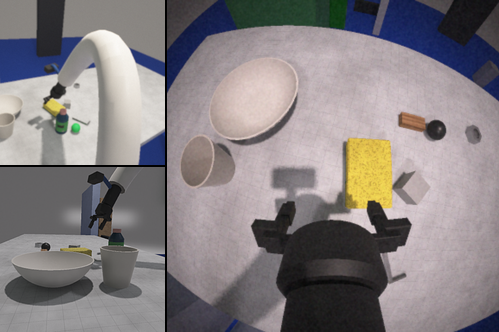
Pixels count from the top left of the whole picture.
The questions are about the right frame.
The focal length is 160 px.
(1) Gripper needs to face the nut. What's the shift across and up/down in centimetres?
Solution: 31.5 to the right and 6.3 up
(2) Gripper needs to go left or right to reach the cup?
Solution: left
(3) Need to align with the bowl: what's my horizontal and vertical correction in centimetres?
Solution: 15.5 to the left and 11.9 up
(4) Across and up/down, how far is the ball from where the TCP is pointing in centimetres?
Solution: 18.8 to the right and 6.3 up
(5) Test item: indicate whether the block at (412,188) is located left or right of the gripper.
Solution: right
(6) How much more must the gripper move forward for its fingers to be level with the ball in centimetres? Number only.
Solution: 12.8
